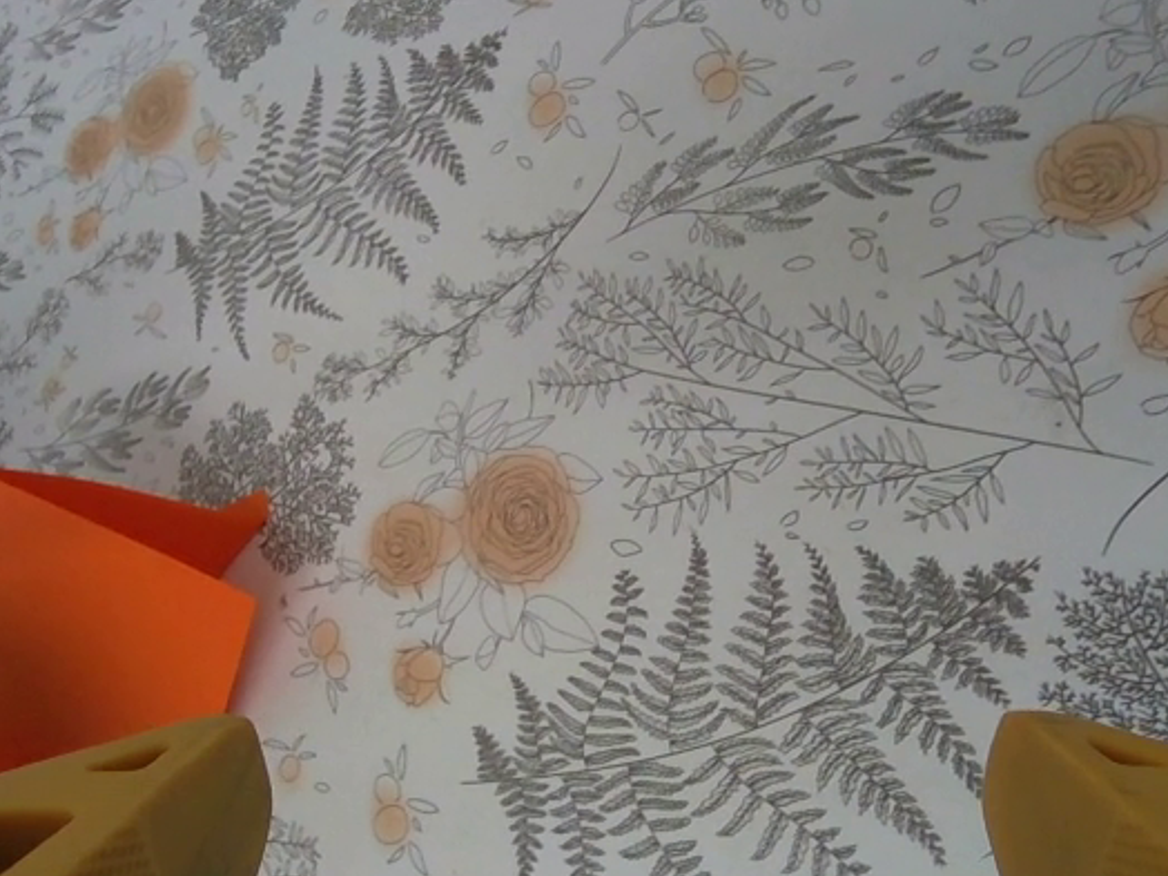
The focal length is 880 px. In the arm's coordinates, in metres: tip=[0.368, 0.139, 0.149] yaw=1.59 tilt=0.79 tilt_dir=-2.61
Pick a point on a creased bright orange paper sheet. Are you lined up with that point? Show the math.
Creased bright orange paper sheet: at (101, 631)
Going straight down, the gripper lands at: (869, 685)
Gap right in the picture ≈ -0.233 m
Gap up in the picture ≈ 0.012 m
Picture right, in the arm's axes = (cos(yaw), sin(yaw)) = (cos(1.59), sin(1.59)) = (-0.019, 1.000)
Picture up, in the arm's axes = (-sin(yaw), cos(yaw)) = (-1.000, -0.019)
Move = gap right × picture right + gap up × picture up = -0.233 × (-0.019, 1.000) + 0.012 × (-1.000, -0.019) = (-0.008, -0.233) m
Target = tip + move = (0.368, 0.139) + (-0.008, -0.233) = (0.360, -0.094) m
Distance to move = √((-0.008)² + (-0.233)²) = 0.233 m
Lined up (within 0.02 m)? 0.233 ≥ 0.02, so no
